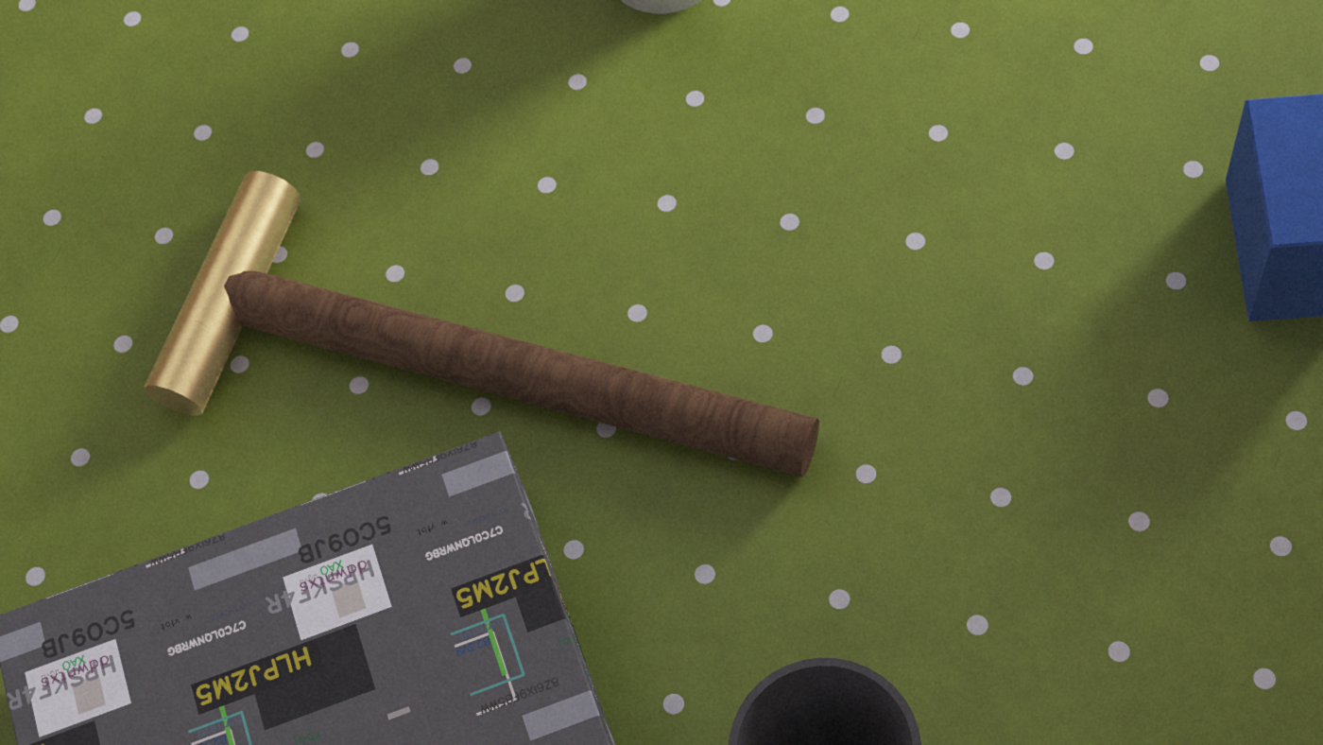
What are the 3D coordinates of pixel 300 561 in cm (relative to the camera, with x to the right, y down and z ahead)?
(-14.0, 7.3, 82.5)

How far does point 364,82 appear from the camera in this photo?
994mm

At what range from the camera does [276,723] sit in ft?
2.615

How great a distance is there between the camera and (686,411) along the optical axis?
2.867 ft

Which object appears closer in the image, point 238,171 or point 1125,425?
point 1125,425

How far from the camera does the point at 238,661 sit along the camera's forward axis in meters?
0.810

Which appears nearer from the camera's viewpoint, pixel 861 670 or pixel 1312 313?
pixel 861 670

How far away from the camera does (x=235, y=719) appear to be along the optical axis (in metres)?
0.800

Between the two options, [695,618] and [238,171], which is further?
[238,171]

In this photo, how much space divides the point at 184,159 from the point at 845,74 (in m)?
0.307

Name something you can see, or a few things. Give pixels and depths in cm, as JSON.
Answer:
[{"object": "hammer", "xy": [438, 349], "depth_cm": 90.0}]

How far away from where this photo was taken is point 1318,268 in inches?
33.49

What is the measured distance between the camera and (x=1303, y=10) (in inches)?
37.60

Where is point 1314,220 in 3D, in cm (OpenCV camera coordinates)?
(25.7, -6.0, 83.6)

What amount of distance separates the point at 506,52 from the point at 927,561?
317 mm

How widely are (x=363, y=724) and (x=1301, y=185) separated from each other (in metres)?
0.422

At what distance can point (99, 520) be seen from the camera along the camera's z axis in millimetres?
910

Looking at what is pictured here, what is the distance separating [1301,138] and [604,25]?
0.323 metres
